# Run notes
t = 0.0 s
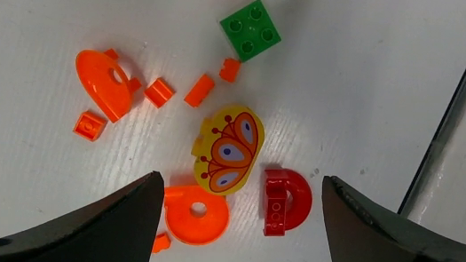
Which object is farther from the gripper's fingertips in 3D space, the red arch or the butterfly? red arch
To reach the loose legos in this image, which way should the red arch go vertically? up
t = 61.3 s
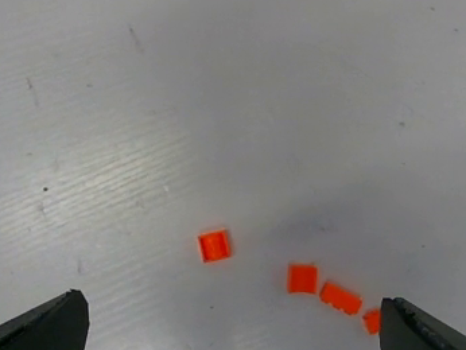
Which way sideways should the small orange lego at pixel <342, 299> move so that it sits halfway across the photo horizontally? left
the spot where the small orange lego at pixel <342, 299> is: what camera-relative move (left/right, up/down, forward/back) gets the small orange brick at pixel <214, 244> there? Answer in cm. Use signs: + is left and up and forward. -8, -3, 1
